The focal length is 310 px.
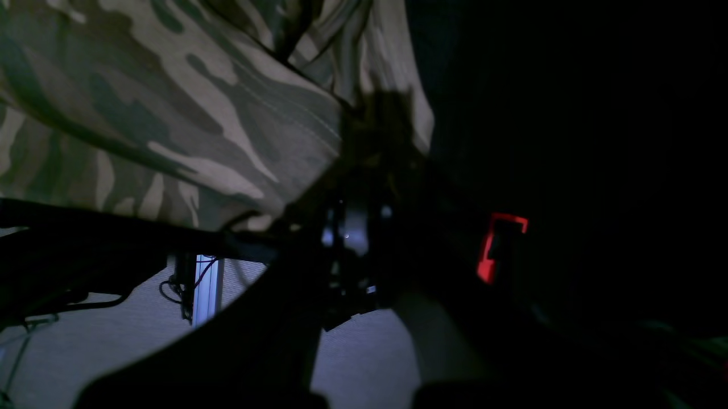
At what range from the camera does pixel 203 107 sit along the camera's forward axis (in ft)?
0.596

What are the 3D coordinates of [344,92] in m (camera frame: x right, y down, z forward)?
(-0.014, -0.073, 0.202)

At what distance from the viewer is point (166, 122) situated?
182mm

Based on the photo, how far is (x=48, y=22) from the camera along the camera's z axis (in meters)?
0.163

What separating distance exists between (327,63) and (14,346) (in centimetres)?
123.0

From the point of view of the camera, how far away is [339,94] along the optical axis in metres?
0.201

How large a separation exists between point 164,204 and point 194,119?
5.7cm

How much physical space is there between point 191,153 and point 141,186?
0.126 ft

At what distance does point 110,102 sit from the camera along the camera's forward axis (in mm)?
174

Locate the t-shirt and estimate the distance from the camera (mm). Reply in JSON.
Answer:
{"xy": [171, 113], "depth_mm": 182}

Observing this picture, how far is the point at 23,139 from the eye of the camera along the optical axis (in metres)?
0.176

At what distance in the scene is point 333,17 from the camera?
0.640 feet

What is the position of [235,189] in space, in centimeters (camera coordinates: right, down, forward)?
(-7.9, -0.9, 18.8)

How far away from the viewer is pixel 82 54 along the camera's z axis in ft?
0.550

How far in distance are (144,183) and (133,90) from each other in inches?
2.13
